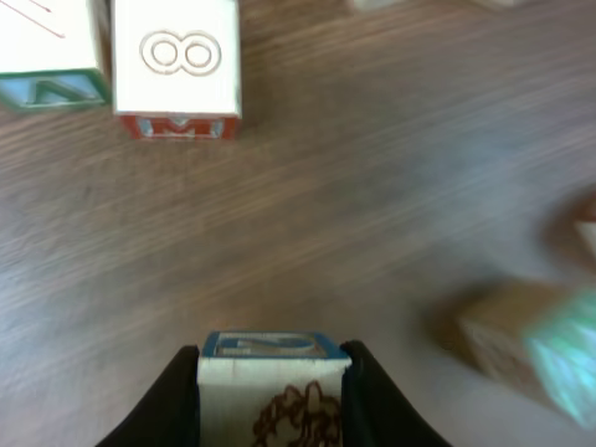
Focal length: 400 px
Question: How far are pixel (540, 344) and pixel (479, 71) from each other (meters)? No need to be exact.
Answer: 0.09

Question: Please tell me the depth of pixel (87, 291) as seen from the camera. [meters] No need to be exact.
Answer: 0.11

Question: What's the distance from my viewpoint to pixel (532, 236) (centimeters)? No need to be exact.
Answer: 15

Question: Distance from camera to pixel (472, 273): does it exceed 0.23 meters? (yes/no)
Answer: no

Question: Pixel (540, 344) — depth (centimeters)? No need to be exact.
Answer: 11

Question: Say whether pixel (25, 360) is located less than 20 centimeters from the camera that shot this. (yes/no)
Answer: yes

